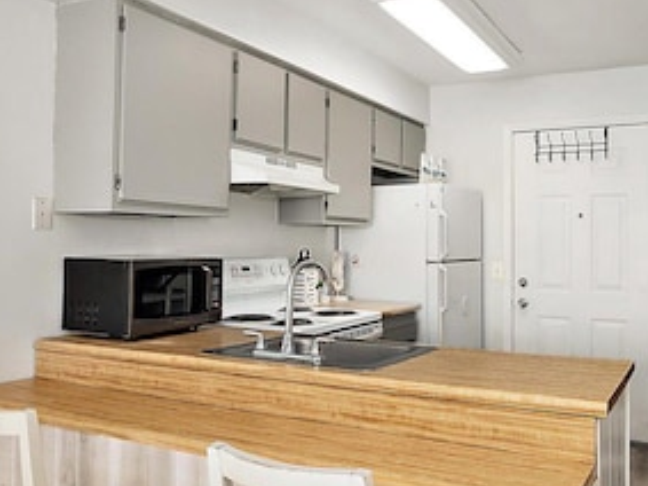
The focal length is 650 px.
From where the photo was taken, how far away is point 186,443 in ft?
5.72

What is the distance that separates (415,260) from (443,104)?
1.41 m

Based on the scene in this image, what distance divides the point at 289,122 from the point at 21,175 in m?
1.32

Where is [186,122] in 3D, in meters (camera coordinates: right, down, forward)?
(-0.55, -0.50, 2.80)

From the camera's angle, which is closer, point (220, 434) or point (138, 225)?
point (220, 434)

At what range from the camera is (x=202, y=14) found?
2797 millimetres

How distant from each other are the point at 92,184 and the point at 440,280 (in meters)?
2.23

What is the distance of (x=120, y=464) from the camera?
6.86ft

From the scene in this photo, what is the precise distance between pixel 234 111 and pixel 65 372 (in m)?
1.31

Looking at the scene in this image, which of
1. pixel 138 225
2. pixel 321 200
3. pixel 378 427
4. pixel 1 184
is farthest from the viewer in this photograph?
pixel 321 200

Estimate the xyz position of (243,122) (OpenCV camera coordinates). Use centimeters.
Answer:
(-35, -56, 310)

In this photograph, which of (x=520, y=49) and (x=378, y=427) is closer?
(x=378, y=427)

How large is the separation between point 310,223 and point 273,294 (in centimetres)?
48

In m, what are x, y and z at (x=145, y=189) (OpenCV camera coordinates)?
(-0.67, -0.21, 2.62)

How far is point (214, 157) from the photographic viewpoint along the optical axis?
2928 mm

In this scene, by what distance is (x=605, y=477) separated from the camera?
5.25 ft

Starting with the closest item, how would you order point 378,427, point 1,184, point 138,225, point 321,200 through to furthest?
point 378,427
point 1,184
point 138,225
point 321,200

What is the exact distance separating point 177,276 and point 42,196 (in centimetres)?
60

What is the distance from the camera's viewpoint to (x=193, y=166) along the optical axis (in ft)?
9.28

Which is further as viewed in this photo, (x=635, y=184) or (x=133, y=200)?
(x=635, y=184)

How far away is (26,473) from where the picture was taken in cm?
156

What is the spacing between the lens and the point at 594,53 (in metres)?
3.87

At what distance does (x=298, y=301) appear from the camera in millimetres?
4007
